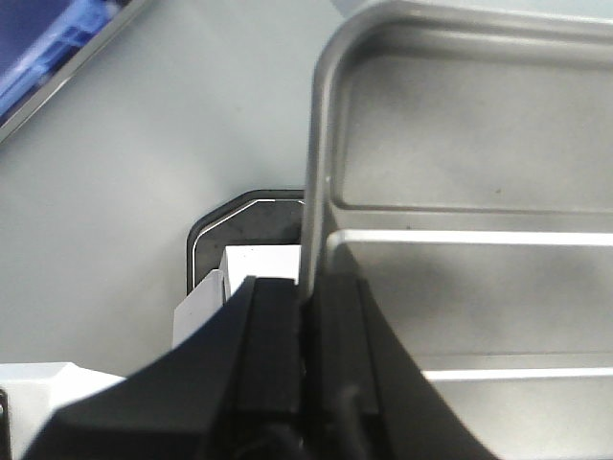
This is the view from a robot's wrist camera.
* **the silver tray seen at x=460, y=145 z-depth:** 130 millimetres
* **camera range to point x=126, y=268:** 993 millimetres
